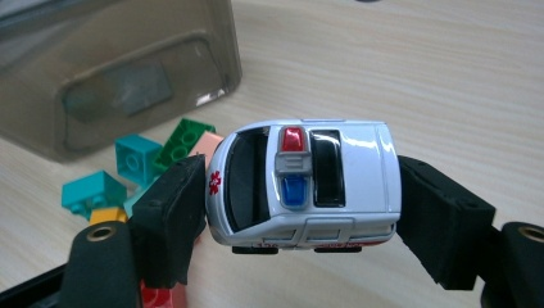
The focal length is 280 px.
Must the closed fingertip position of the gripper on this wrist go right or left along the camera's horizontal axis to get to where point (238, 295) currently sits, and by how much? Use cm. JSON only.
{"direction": "left", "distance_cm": 3.1}

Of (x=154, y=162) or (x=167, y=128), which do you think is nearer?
(x=154, y=162)

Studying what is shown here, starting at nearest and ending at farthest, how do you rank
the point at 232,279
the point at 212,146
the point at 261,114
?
the point at 232,279, the point at 212,146, the point at 261,114

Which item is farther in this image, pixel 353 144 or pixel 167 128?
pixel 167 128

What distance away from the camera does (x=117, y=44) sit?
18.2 centimetres

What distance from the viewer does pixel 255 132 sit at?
3.14 inches

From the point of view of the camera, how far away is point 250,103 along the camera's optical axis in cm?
26.9

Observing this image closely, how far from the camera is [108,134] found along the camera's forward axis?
0.792 ft

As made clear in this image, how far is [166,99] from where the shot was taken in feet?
0.786

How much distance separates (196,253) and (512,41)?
1.140ft

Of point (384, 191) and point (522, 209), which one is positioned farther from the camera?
point (522, 209)

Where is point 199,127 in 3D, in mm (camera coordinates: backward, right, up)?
(-233, -60, 22)

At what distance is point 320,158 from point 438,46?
282mm

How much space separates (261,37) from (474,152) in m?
0.239

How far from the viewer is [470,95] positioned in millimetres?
243

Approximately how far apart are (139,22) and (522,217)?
28.3 cm

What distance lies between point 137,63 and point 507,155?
28.3cm

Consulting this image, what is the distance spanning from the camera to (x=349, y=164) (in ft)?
0.230

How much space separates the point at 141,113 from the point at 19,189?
132mm

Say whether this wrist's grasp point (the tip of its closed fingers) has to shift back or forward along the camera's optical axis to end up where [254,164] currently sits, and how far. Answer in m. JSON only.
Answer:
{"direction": "back", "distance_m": 0.035}

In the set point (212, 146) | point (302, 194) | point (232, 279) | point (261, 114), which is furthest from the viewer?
point (261, 114)

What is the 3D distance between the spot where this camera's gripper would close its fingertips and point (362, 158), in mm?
44

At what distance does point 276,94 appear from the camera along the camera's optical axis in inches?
10.65

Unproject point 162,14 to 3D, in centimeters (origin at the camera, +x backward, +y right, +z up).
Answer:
(-18.1, -7.1, 9.1)

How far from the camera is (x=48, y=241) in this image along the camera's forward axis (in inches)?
8.56

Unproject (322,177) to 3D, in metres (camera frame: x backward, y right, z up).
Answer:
(-0.069, 0.013, -0.006)

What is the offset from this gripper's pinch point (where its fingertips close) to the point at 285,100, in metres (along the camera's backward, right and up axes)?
(-0.153, 0.004, 0.057)
